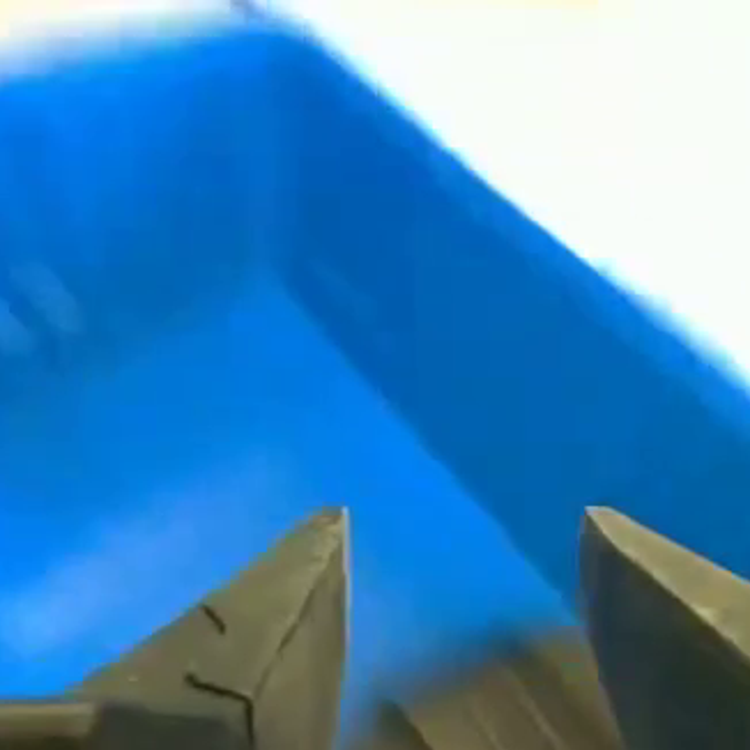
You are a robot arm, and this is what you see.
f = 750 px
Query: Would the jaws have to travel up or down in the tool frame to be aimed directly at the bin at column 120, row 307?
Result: Move the gripper down.
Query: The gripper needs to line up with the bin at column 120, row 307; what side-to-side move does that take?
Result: Maybe 195 mm left.
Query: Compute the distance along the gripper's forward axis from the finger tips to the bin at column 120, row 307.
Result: 372 mm.
